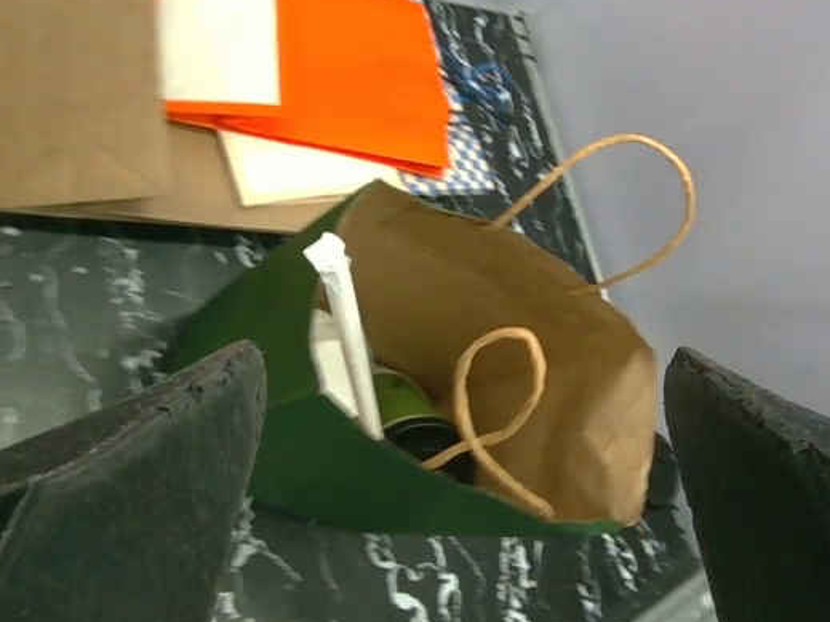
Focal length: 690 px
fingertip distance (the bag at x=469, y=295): 11.5 inches
